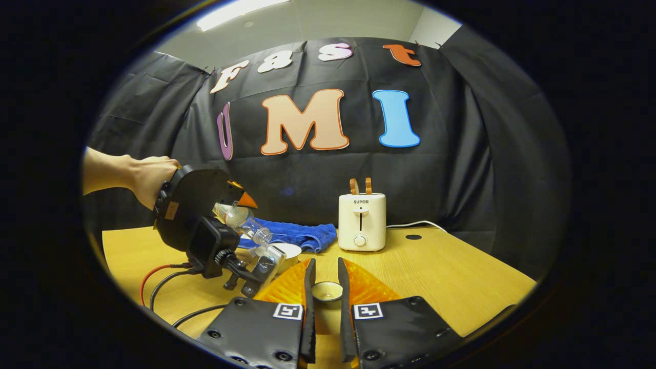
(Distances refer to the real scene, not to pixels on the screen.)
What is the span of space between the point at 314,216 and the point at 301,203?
0.087 metres

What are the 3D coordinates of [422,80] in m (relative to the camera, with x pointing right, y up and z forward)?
(0.455, 0.602, 0.523)

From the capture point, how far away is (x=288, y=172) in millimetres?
683

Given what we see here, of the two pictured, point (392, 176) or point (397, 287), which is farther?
point (392, 176)

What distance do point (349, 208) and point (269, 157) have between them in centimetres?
46.9

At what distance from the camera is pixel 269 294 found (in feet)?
0.248

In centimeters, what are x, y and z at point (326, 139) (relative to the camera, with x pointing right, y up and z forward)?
(-1.2, 22.7, 63.3)

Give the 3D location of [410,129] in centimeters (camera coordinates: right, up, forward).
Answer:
(32.9, 27.0, 55.9)

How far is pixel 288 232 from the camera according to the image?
0.485 meters

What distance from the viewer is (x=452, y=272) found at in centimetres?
22.0

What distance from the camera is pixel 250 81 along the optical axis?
69.6 cm

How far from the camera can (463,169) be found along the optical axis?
0.496 metres

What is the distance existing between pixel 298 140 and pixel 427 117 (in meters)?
0.568

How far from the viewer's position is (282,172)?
2.253 ft

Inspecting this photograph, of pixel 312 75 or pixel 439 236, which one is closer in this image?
pixel 439 236

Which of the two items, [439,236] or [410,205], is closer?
[439,236]

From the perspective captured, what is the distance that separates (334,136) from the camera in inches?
24.70

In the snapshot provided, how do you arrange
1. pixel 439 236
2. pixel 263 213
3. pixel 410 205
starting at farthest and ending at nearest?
pixel 263 213 > pixel 410 205 > pixel 439 236

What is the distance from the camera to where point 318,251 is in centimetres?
41.3

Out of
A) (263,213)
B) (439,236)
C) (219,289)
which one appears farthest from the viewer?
(263,213)

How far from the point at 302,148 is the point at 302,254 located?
1.521ft

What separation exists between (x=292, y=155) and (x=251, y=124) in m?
0.310

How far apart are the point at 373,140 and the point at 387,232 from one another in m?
0.412
